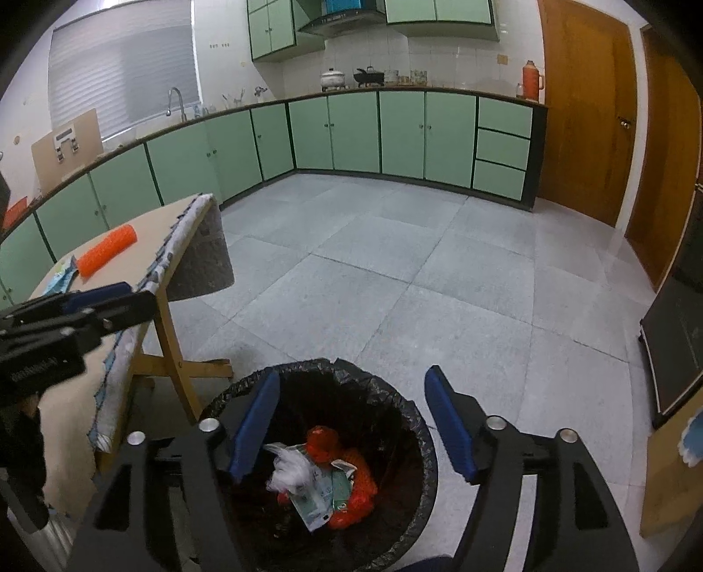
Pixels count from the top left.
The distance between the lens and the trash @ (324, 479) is 43 cm.
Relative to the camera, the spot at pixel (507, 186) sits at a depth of 148 cm.
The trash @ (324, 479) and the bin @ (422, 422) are 26 cm apart.
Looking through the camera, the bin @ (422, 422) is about 31 cm away.
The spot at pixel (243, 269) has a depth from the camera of 116 cm.
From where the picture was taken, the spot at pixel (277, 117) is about 193 cm away.
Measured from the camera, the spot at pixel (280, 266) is 115 cm away.
